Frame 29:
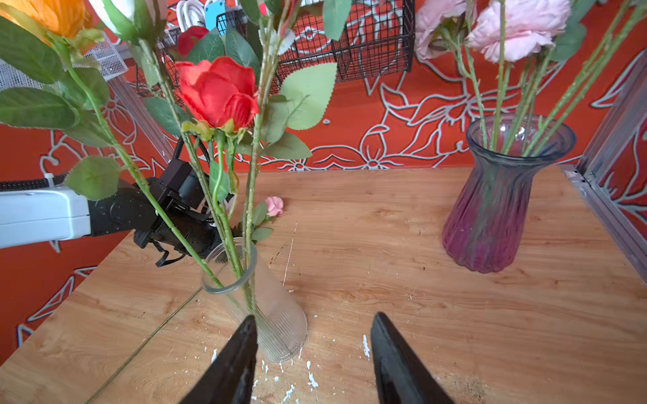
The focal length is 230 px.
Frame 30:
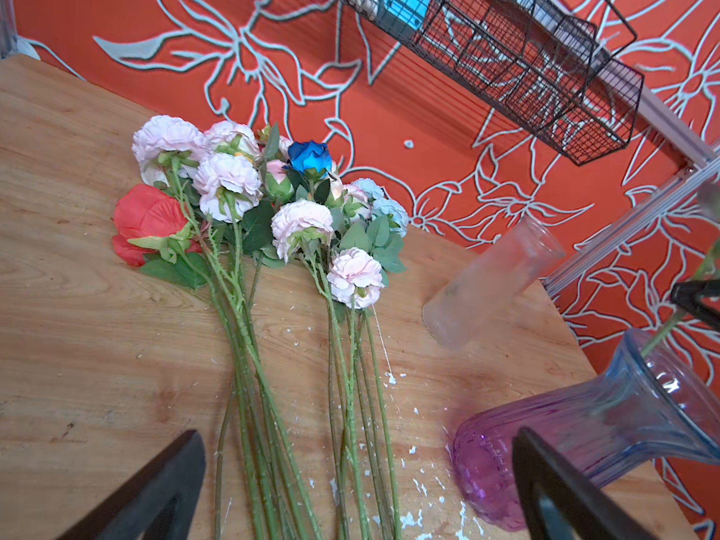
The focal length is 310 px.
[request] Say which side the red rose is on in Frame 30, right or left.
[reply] left
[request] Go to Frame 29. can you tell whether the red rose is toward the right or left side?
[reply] left
